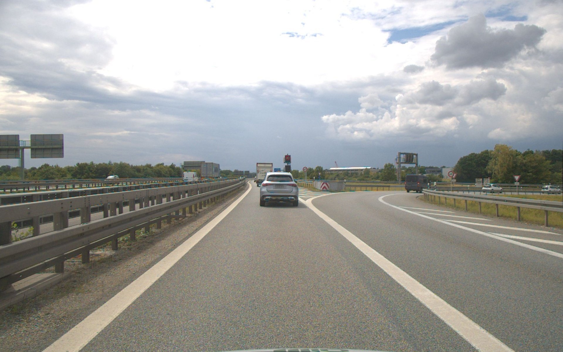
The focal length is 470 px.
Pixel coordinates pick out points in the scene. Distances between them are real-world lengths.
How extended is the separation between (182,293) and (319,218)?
10.5m

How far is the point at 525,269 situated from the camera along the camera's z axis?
7.86 m

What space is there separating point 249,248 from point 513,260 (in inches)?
200

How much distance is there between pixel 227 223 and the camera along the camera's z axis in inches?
587

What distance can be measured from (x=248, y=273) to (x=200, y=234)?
4.90m

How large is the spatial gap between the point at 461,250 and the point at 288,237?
12.9ft

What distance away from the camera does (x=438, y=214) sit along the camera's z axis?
61.2 ft

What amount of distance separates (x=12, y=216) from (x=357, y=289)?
4.38m

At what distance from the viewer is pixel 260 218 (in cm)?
1657

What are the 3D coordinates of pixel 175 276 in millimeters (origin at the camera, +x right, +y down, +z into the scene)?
(-1656, 1472, 7062)

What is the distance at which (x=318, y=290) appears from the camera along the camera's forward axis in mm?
6298

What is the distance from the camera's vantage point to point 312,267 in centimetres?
786

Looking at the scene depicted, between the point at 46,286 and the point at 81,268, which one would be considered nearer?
the point at 46,286

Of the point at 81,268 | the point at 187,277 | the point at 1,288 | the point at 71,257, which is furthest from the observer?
the point at 81,268

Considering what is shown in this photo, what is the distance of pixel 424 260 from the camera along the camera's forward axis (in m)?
8.52

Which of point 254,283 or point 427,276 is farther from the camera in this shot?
point 427,276

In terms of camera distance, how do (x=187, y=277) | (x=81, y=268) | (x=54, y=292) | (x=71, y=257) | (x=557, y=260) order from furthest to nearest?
(x=557, y=260) → (x=81, y=268) → (x=71, y=257) → (x=187, y=277) → (x=54, y=292)

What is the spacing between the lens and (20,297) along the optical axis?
5726 mm

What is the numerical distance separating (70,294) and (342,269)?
13.2 feet

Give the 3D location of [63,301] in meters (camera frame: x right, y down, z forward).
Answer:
(-2.73, 1.50, 5.80)

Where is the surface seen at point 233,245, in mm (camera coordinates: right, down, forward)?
(-1129, 1479, 10239)

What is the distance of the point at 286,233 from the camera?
485 inches

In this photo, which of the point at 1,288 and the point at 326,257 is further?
the point at 326,257
